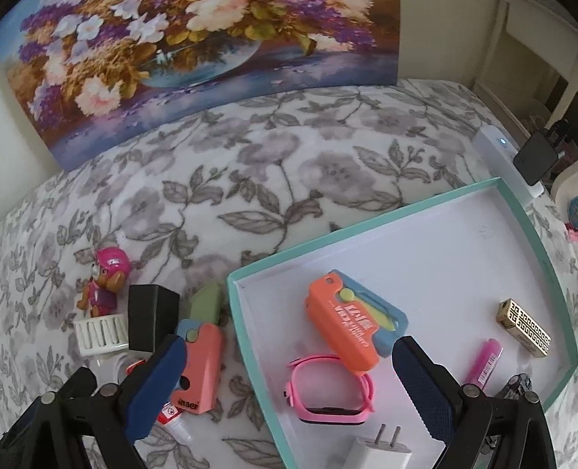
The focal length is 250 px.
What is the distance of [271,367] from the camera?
0.165 metres

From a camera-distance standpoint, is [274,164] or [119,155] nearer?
[274,164]

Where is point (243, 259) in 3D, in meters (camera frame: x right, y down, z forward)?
(-0.038, 0.021, 0.209)

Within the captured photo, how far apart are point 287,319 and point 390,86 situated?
37.3cm

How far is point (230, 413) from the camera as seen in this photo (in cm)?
15.2

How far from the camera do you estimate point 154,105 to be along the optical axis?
0.973ft

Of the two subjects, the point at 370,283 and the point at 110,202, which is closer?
the point at 370,283

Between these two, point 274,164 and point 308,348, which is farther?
point 274,164

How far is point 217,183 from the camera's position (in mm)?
251

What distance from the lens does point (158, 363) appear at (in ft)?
0.250

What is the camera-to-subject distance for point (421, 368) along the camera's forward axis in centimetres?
7.3

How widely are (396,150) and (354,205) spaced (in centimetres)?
9.7

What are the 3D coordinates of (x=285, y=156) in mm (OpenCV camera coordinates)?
(-4, -84, 261)

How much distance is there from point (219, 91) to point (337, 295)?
0.315 m

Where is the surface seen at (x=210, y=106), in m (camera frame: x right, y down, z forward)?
(-0.113, -0.191, 0.323)

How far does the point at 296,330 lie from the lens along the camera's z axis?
0.177m

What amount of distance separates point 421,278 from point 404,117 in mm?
222

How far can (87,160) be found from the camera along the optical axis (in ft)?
1.062

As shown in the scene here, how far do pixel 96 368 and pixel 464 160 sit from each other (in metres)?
0.476

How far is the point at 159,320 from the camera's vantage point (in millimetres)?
160

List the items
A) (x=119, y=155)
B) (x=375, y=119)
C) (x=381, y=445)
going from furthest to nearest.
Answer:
(x=119, y=155)
(x=375, y=119)
(x=381, y=445)

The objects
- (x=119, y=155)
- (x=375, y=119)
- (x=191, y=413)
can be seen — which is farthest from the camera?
(x=119, y=155)

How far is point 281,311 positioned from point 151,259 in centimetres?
13.8
